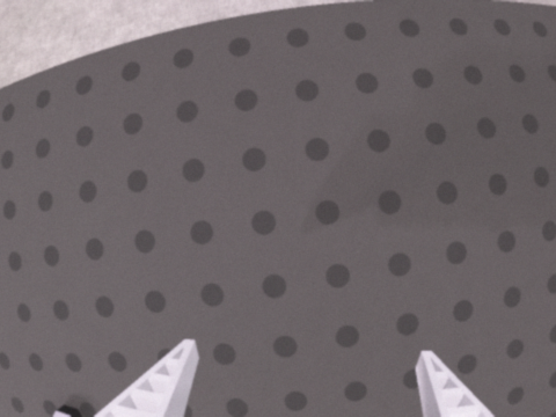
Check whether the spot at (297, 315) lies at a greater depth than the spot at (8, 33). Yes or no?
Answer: No.
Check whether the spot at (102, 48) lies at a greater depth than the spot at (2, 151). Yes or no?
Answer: Yes.
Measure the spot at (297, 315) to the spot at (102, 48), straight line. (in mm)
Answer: 1295 mm.
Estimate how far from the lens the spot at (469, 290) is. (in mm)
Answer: 177 mm.
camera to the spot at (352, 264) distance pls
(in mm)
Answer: 182 mm.
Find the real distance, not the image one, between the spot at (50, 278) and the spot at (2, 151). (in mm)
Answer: 90 mm.
